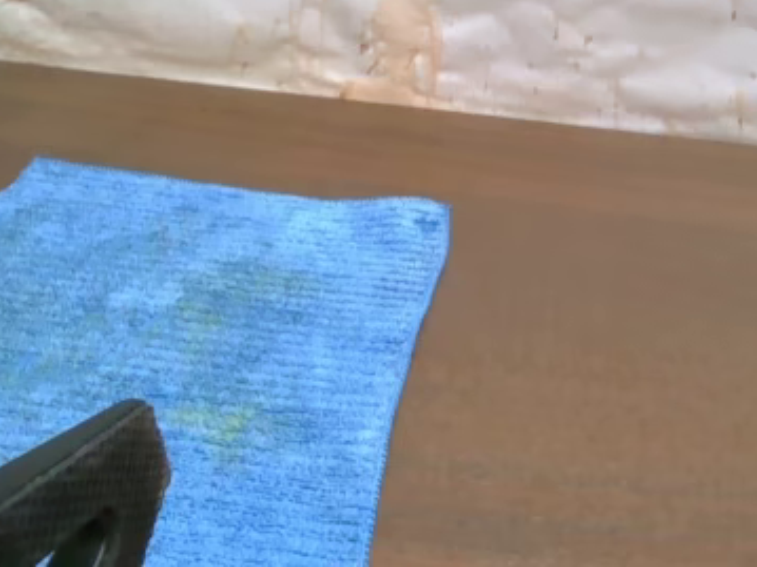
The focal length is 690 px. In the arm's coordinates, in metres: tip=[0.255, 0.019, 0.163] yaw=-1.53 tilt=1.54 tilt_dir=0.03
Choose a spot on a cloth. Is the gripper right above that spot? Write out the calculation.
Cloth: pixel (207, 300)
Spot straight below the gripper: below the image
Offset right in the image ~ -0.144 m
Offset up in the image ~ 0.219 m
Image right, in the arm's axes = (cos(yaw), sin(yaw)) = (cos(-1.53), sin(-1.53)) = (0.041, -0.999)
Image up, in the arm's axes = (-sin(yaw), cos(yaw)) = (0.999, 0.041)
Move = offset right * image right + offset up * image up = -0.144 * (0.041, -0.999) + 0.219 * (0.999, 0.041) = (0.213, 0.153) m
New position = tip + move = (0.255, 0.019) + (0.213, 0.153) = (0.468, 0.172) m
Length of the move = sqrt(0.213**2 + 0.153**2) = 0.262 m
Lined up (within 0.02 m)? 0.262 >= 0.02, so no
